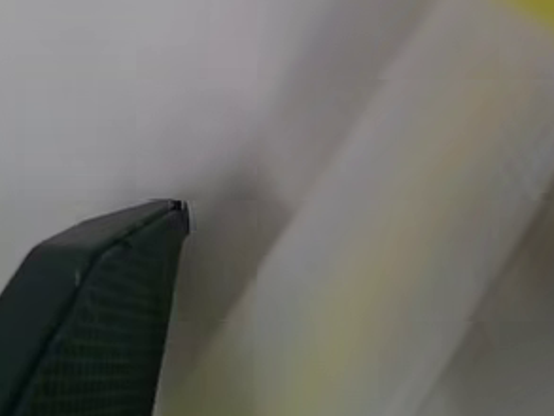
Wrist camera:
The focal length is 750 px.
Need depth of the pale-yellow highlighter at x=473, y=152 from the camera. [inches] Roughly is fine. Reply in plain English.

It's roughly 3 inches from the lens.

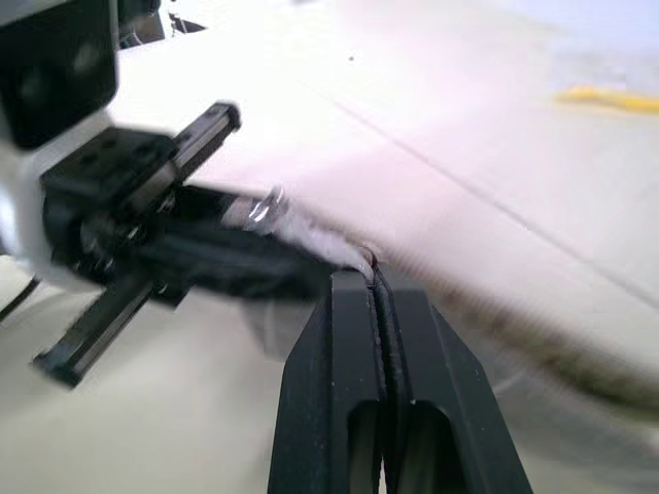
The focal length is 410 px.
Need depth of the spot at pixel x=137, y=196 from the camera. [inches] Roughly is fine. Reply in plain English.

It's roughly 5 inches from the lens.

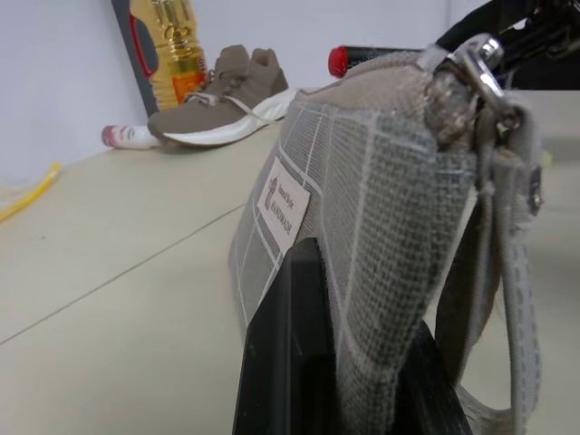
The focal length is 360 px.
Need depth of the spot at pixel x=142, y=148 from the camera. [inches] Roughly is fine. Reply in plain English.

It's roughly 22 inches from the lens.

